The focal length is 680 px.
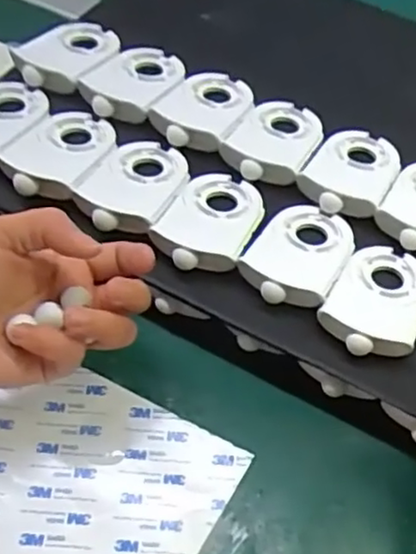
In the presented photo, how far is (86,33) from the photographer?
1.831 feet

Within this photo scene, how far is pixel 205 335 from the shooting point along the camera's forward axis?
0.440 meters

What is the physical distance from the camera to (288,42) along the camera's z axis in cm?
58.7

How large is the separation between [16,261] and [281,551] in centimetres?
20.6

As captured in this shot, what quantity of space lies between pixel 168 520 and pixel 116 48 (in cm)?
36.1

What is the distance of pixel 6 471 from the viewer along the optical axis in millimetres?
377

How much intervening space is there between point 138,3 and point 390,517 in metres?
0.456

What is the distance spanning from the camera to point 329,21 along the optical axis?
0.585 metres

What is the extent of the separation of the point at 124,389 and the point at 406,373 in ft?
0.560

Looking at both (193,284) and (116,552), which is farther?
(193,284)

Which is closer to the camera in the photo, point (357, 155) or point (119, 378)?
point (119, 378)

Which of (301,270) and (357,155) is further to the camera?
(357,155)

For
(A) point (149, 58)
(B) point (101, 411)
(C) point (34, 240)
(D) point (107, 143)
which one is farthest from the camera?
(A) point (149, 58)

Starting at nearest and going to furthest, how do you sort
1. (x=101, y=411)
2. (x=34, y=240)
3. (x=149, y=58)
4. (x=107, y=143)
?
(x=34, y=240) < (x=101, y=411) < (x=107, y=143) < (x=149, y=58)

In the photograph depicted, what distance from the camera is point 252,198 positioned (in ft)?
1.528

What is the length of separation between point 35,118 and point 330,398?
283 mm

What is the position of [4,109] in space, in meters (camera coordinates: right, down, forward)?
(-0.141, -0.114, 0.510)

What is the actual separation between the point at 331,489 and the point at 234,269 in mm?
148

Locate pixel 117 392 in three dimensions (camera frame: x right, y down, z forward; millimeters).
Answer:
(-55, 71, 410)

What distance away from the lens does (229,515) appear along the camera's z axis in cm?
36.3

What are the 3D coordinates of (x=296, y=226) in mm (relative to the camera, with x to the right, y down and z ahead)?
(58, -32, 452)

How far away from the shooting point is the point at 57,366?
0.363 meters

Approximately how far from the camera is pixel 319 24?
0.584m
